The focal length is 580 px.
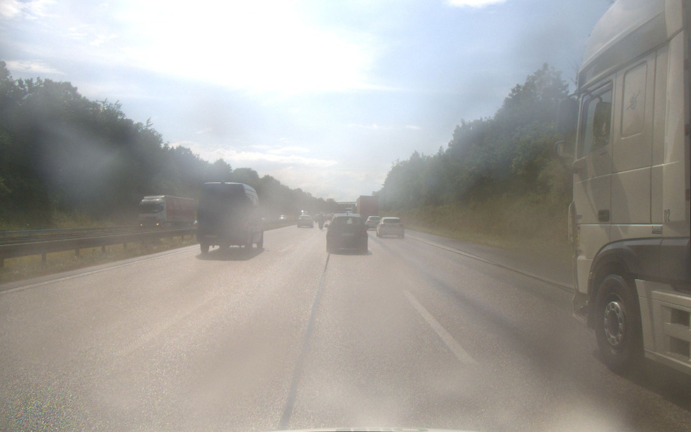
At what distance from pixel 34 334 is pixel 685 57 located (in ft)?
25.1

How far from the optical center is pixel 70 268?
51.0 feet

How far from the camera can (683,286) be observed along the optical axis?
470 cm

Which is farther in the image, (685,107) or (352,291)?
(352,291)

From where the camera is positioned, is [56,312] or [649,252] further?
[56,312]

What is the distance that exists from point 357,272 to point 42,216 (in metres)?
59.2

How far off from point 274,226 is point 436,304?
54777mm

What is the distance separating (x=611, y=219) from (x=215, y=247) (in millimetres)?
16858

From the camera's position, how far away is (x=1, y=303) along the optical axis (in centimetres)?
981

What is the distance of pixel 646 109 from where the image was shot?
548 cm

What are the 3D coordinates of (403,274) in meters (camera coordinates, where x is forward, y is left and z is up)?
(15.29, -1.38, -1.55)

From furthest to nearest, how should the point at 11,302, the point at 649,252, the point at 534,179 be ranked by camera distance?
the point at 534,179, the point at 11,302, the point at 649,252

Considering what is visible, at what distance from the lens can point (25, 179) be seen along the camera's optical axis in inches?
2681

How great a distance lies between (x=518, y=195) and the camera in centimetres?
4930

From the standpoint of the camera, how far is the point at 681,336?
4765 mm

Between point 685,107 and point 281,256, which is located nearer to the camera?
point 685,107

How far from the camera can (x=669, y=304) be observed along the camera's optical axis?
499 centimetres

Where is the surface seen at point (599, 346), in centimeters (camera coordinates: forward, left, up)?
(689, -294, -151)

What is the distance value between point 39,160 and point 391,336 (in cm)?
7430

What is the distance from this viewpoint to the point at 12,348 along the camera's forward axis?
650 cm

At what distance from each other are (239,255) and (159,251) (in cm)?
400

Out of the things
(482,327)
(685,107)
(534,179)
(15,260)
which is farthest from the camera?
(534,179)

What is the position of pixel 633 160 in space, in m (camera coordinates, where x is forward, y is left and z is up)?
(5.64, -2.74, 0.48)
